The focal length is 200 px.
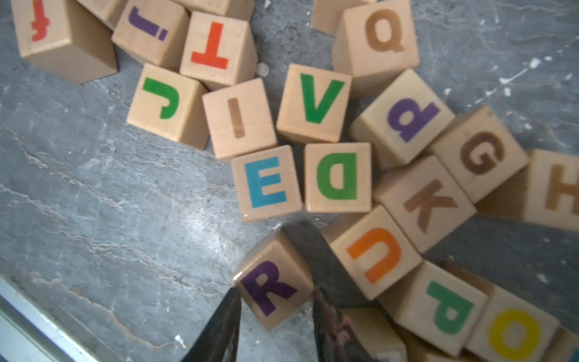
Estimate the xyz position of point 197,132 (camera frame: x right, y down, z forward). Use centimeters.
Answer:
(-4.5, -2.5, 11.1)

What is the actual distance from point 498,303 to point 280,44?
0.532 feet

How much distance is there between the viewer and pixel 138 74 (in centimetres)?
13.1

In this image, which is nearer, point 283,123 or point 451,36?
point 283,123

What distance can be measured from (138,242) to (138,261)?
12 mm

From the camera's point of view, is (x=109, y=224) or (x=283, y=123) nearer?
(x=283, y=123)

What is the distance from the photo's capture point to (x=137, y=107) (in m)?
0.100

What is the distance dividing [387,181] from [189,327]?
14.1 centimetres

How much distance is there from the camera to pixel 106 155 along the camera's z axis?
0.132 metres

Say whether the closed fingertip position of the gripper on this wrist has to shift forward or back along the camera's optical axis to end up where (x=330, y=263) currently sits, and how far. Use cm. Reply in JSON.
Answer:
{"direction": "forward", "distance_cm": 2.6}

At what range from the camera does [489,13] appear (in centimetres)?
11.6

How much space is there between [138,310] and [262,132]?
133 millimetres

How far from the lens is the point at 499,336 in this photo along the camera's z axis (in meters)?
0.087

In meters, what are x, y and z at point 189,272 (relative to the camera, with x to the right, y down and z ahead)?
(-0.057, 0.053, 0.128)

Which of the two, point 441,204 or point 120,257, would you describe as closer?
point 441,204

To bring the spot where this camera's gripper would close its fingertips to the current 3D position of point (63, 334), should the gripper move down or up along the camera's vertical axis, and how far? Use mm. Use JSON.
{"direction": "down", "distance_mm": 43}

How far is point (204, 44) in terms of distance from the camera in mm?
98

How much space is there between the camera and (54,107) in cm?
13.5

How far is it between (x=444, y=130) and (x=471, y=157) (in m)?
0.016

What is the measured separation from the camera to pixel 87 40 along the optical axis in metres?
0.112

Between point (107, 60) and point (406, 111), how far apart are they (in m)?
0.170

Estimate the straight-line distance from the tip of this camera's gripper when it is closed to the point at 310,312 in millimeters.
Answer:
39

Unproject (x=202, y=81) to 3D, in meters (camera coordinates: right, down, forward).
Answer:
(-0.039, -0.047, 0.101)

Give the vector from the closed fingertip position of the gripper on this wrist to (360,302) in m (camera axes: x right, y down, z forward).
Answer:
(0.047, 0.016, 0.024)

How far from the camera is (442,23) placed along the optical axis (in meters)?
0.118
